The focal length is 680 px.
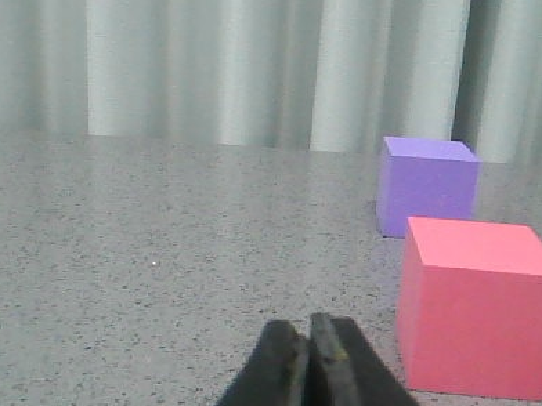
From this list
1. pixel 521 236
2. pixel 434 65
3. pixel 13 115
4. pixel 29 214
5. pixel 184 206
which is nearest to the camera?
pixel 521 236

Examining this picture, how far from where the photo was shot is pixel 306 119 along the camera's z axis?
0.73 meters

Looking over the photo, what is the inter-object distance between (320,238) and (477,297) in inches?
7.67

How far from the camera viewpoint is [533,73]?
694 millimetres

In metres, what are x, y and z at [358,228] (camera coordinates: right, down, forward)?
(0.064, 0.019, 0.488)

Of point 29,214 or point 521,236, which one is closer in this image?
point 521,236

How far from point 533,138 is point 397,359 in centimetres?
48.7

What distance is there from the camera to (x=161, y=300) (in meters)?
0.37

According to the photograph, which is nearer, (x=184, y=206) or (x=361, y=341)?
(x=361, y=341)

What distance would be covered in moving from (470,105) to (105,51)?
37.9 centimetres

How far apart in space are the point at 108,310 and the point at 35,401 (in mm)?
80

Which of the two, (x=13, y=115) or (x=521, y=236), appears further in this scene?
(x=13, y=115)

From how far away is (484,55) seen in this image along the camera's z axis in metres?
0.69

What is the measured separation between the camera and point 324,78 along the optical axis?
0.69 meters

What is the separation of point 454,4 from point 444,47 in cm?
4.1

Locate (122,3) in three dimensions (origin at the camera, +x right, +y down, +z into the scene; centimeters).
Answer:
(-14.5, -19.6, 67.8)

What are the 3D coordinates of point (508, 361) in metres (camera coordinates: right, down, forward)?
(0.102, 0.068, 0.286)

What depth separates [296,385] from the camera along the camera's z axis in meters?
0.10

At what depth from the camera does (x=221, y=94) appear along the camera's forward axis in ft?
2.30

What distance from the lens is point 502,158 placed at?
2.338 feet

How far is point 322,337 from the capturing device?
0.361ft

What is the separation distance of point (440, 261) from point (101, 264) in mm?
213

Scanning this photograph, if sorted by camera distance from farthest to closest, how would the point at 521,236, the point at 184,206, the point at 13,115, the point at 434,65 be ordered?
the point at 13,115 > the point at 434,65 > the point at 184,206 > the point at 521,236
